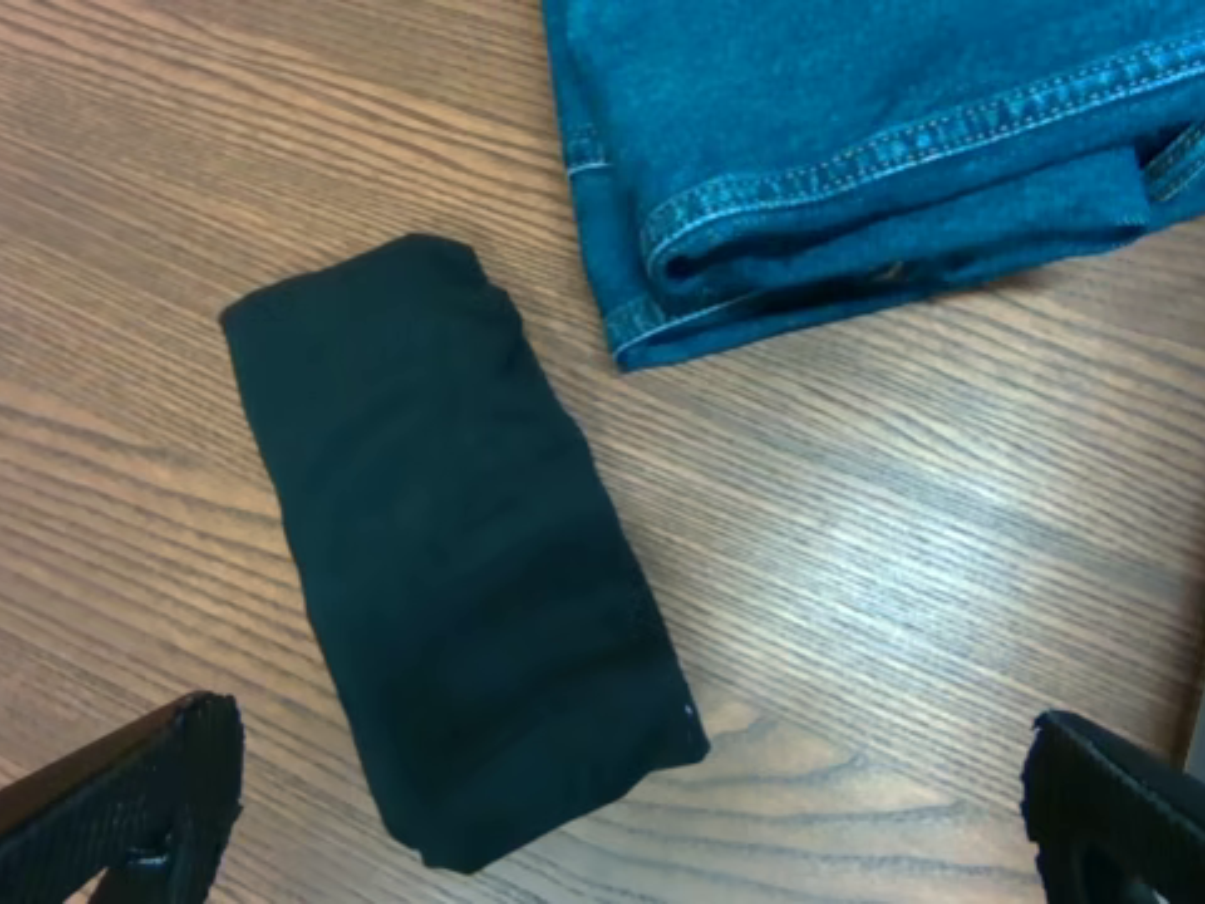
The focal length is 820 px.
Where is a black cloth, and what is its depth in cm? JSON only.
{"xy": [490, 631], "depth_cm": 23.8}
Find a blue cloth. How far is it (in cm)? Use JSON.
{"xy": [842, 154], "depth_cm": 21.6}
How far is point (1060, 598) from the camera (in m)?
0.254
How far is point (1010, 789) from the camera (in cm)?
24.5
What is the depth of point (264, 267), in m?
0.305
